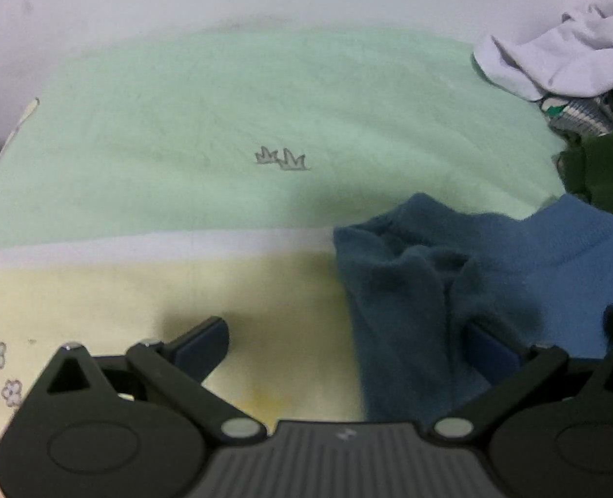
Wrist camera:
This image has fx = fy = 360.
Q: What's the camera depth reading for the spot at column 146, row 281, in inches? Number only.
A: 6.7
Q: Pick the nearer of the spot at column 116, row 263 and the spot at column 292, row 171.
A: spot at column 116, row 263
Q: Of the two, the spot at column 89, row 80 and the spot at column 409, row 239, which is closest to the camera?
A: spot at column 409, row 239
